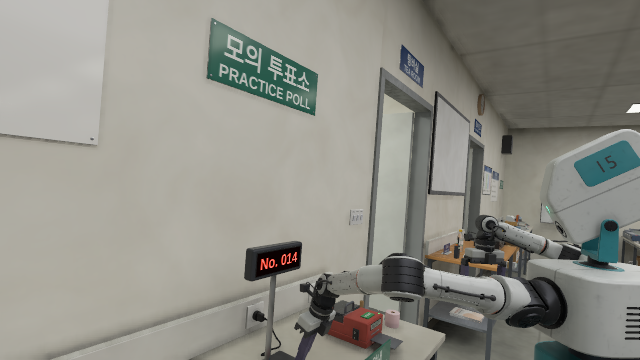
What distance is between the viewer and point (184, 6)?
39.96 inches

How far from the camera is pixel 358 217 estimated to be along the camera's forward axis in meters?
1.958

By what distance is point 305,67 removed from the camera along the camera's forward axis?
149.6 centimetres

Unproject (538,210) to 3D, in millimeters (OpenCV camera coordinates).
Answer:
(4634, 647, 7054)

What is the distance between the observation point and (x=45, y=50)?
2.444ft

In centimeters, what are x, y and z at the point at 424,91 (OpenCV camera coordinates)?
(88.6, -75.0, 282.0)

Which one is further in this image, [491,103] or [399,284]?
[491,103]

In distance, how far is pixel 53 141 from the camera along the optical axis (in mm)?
771

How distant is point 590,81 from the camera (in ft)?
13.698

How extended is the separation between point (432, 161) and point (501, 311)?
2.436 meters

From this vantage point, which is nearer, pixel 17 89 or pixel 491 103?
pixel 17 89

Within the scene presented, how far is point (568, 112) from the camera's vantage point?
18.768 ft

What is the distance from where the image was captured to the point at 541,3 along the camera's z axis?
101.73 inches

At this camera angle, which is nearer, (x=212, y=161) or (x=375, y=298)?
(x=212, y=161)

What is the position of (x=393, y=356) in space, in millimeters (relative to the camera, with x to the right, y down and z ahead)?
(257, 617, 1162)

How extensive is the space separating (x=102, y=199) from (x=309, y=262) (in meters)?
0.976

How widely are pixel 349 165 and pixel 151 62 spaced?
1.158 m

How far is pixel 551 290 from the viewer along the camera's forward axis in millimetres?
762

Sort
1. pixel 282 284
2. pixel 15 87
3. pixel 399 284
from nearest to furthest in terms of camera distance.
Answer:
pixel 399 284 → pixel 15 87 → pixel 282 284

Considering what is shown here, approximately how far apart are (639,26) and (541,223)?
16.871 feet

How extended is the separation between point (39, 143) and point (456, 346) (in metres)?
3.328

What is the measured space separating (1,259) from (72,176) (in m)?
0.217

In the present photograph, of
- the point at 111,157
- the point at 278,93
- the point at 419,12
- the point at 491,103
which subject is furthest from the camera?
the point at 491,103
